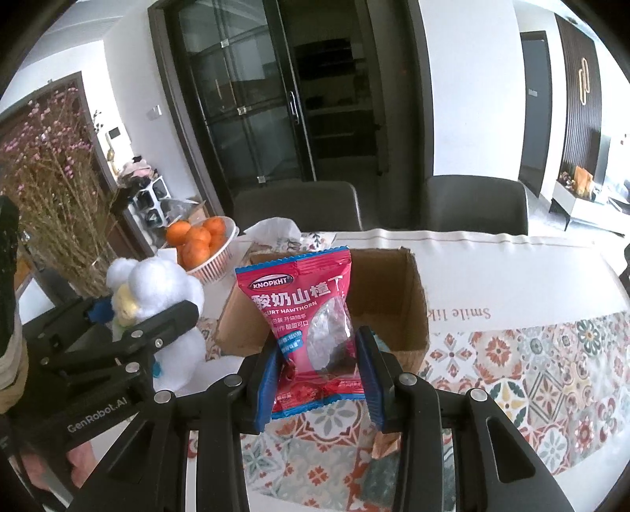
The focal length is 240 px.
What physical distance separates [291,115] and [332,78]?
53.3cm

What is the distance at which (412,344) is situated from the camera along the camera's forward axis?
292 mm

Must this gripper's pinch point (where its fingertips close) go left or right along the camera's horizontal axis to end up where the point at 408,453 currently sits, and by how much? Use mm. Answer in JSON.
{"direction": "right", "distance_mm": 22}

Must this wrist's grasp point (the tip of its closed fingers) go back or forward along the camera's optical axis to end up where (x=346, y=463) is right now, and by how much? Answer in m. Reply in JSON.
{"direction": "forward", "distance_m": 0.119}

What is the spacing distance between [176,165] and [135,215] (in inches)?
21.73

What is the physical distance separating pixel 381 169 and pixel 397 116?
15.72 inches

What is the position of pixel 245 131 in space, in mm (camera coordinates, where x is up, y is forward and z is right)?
(907, 1335, -477)

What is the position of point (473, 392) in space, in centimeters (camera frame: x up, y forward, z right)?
(-4.3, 6.5, 5.5)

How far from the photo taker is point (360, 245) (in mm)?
571

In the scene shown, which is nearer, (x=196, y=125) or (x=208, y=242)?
(x=208, y=242)

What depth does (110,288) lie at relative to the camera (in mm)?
117

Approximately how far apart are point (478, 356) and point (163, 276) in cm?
42.5

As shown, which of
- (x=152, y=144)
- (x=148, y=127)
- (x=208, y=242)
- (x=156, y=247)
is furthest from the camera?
(x=156, y=247)

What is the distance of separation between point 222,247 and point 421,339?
46.6cm

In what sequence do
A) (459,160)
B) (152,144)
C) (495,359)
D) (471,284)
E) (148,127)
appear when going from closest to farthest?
(495,359)
(471,284)
(459,160)
(148,127)
(152,144)

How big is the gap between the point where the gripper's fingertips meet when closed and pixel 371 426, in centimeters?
24.6

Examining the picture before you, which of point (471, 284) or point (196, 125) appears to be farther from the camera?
point (196, 125)

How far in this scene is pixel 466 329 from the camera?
1.177ft

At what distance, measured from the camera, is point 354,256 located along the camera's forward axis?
0.322m

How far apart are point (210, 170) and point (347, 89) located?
3.837 feet

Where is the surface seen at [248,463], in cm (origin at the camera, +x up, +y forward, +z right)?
(-27.9, 26.0, -10.2)

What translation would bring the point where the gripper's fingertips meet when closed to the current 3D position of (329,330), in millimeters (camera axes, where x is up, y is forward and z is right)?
(9, -20, 4)

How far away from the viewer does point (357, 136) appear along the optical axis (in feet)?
8.728

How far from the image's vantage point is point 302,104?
3.896ft

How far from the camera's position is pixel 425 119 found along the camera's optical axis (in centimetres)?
99.5

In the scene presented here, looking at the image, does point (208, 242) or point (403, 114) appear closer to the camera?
point (208, 242)

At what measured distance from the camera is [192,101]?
1.165m
